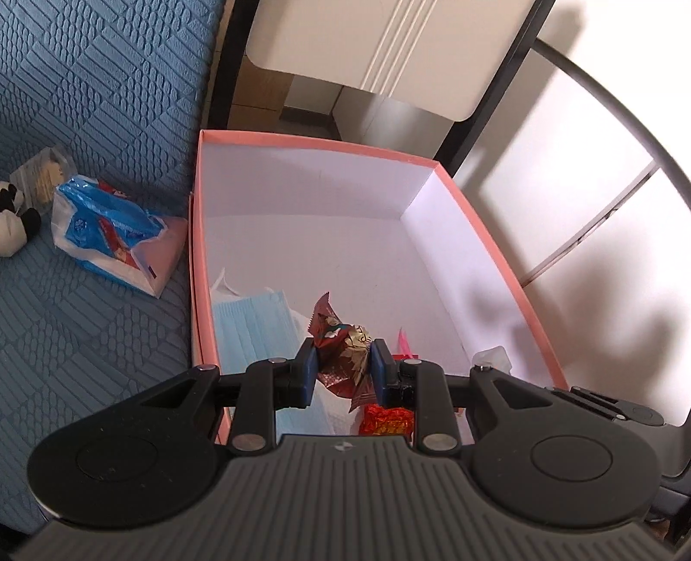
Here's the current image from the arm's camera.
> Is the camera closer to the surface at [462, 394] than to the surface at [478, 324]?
yes
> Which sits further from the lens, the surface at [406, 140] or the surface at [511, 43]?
surface at [406, 140]
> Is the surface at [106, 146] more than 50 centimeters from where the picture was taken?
no
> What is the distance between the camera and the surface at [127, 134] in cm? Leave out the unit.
26
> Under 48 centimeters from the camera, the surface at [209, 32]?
yes
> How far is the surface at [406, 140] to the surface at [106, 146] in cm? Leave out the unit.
69
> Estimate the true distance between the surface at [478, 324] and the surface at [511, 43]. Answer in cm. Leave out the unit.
36
